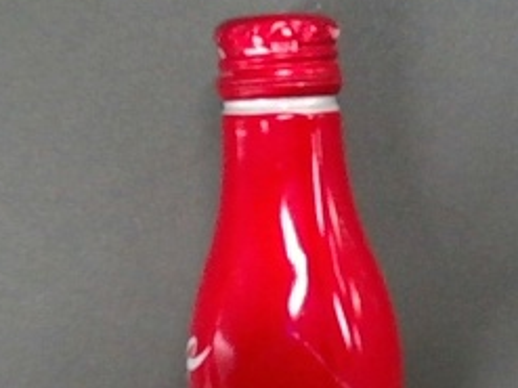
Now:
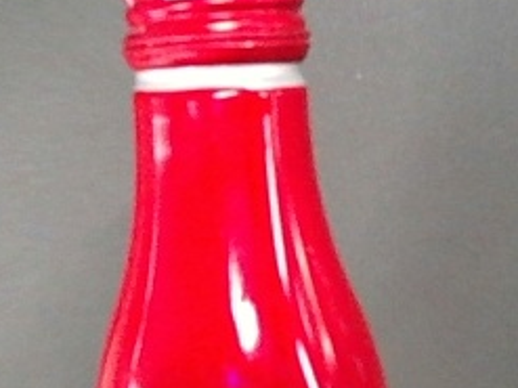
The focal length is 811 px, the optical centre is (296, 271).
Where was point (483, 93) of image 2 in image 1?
[474, 20]
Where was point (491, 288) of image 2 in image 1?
[492, 260]
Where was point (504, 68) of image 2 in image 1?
out of view
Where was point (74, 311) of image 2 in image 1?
out of view
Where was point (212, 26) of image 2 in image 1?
moved
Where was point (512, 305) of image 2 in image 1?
out of view
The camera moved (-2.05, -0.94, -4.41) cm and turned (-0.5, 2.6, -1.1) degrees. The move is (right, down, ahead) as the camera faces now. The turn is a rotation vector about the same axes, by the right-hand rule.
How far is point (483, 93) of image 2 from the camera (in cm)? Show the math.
In image 1: (474, 20)
Lens distortion: small
Corrected for the turn = (474, 20) rotated by (0.5, -2.6, 1.1) degrees = (441, 18)
Disparity in y = 18 - 93 = -75 px
Pixels from centre = 18 - 271 = -253 px
Depth = (focal length × move down - pixels from centre × move ahead) / disparity = (811 × (-0.94) - (-253) × (-4.41)) / (-75) = (-762.34 - 1115.73) / (-75) = -1878.07 / (-75) = 25.0 cm
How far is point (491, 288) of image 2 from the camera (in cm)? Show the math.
In image 1: (492, 260)
Lens distortion: small
Corrected for the turn = (492, 260) rotated by (0.5, -2.6, 1.1) degrees = (454, 256)
Disparity in x = 454 - 491 = -37 px
Pixels from centre = 454 - 296 = 158 px
Depth = (focal length × move right - pixels from centre × move ahead) / disparity = (811 × (-2.05) - 158 × (-4.41)) / (-37) = (-1662.55 - (-696.78)) / (-37) = -965.77 / (-37) = 26.1 cm
